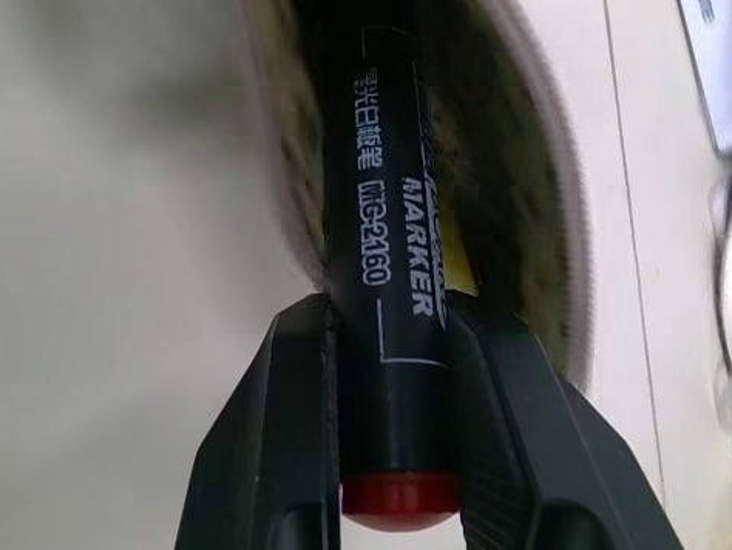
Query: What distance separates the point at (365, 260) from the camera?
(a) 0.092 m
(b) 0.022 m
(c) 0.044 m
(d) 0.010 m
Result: (a)
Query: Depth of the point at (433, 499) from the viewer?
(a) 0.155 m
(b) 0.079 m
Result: (b)
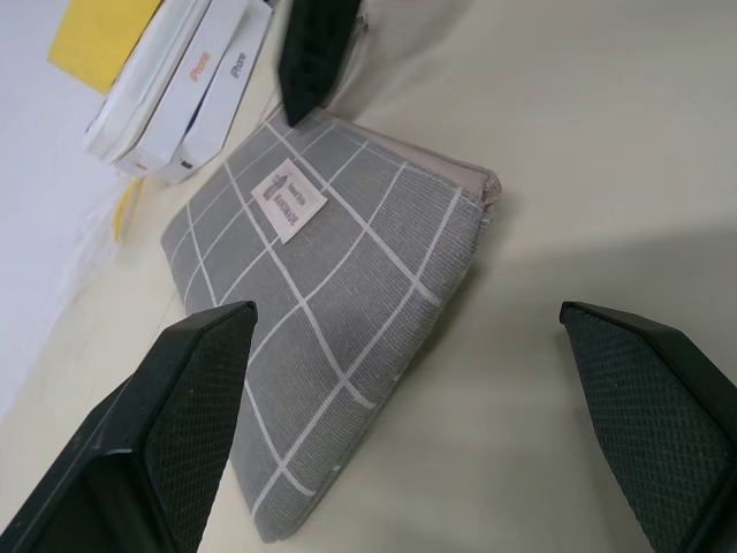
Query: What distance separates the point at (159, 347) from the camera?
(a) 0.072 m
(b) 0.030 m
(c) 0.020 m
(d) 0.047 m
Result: (a)
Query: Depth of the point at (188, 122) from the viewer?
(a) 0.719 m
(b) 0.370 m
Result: (b)
